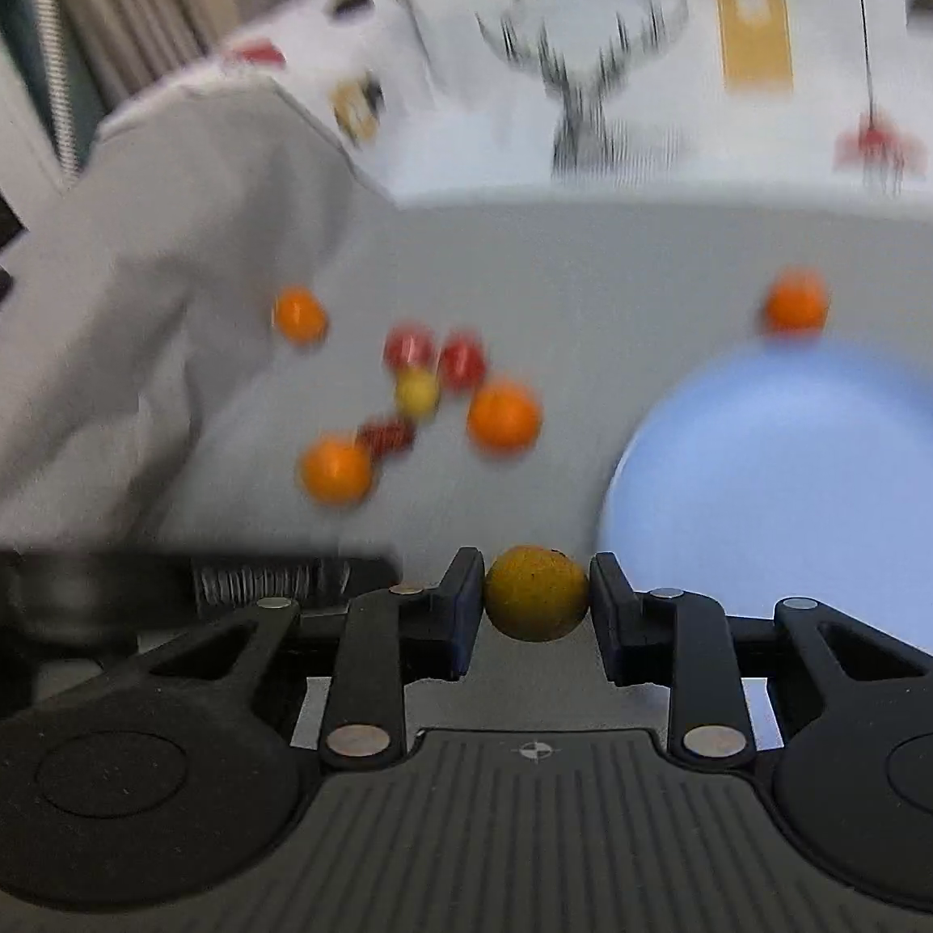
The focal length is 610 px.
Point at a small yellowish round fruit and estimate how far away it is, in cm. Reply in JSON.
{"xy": [538, 592], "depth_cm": 12.2}
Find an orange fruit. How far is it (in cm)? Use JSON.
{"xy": [796, 303], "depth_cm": 31.5}
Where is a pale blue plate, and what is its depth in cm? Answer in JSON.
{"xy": [819, 497], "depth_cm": 26.4}
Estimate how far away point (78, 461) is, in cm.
27.8
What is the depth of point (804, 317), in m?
0.313
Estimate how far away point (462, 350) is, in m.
0.337
